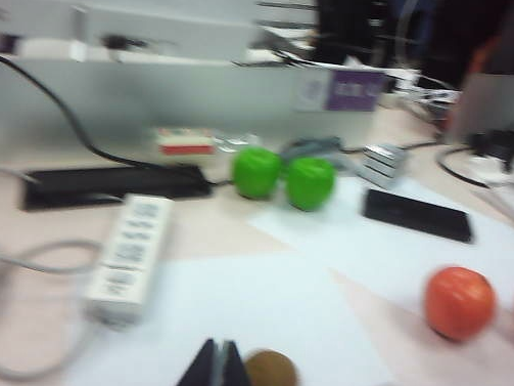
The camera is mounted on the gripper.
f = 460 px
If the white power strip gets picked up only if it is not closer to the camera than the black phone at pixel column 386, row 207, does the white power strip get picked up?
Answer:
No
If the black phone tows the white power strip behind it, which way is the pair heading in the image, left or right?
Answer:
Right
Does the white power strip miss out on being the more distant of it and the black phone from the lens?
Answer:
Yes
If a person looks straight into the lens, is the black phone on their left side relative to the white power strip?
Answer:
Yes
